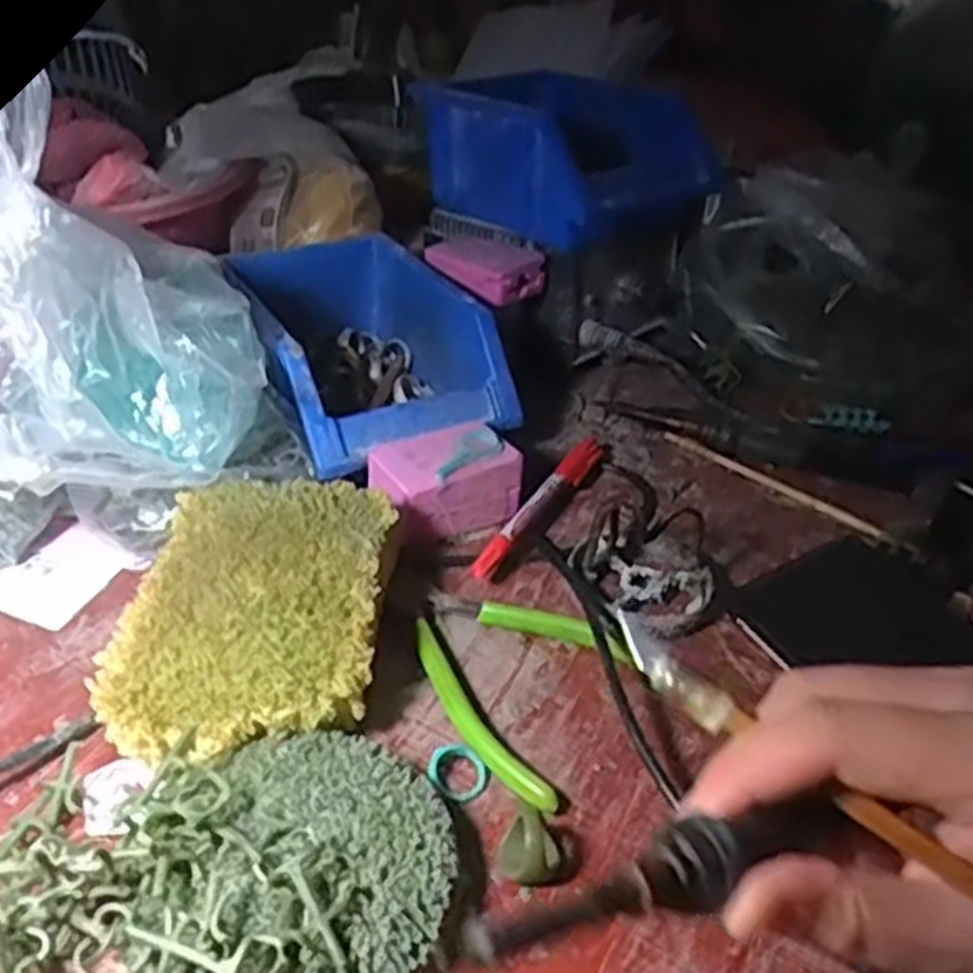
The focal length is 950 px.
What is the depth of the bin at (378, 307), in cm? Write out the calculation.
Opposite edges: (270, 375), (491, 312)
Actual size ≈ 13.5 cm
Size in pixels = √((491 - 270)² + (375 - 312)²) = 230 px
Depth = focal length × actual size / size in pixels = 950 × 13.5 / 230 = 55.8 cm
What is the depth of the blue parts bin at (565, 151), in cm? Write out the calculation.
Opposite edges: (431, 192), (720, 163)
Actual size ≈ 19.5 cm
Size in pixels = √((720 - 431)² + (192 - 163)²) = 290 px
Depth = focal length × actual size / size in pixels = 950 × 19.5 / 290 = 63.9 cm
